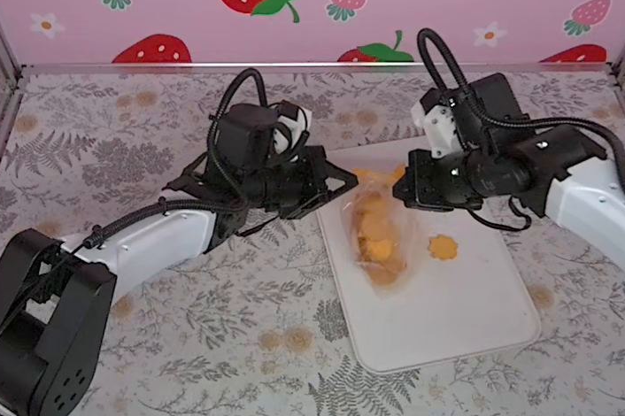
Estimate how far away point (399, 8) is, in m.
1.174
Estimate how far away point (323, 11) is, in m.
1.182
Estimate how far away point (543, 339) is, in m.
0.902
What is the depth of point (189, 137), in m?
1.138
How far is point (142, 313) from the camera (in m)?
0.929
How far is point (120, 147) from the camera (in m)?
1.125
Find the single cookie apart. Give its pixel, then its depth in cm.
(442, 247), 99.0 cm
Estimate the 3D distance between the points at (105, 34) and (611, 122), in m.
0.940
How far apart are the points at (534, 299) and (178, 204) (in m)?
0.573
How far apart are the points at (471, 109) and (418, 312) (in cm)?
39.9
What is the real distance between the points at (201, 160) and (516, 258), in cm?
53.4
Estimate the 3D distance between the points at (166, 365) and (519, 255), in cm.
54.7
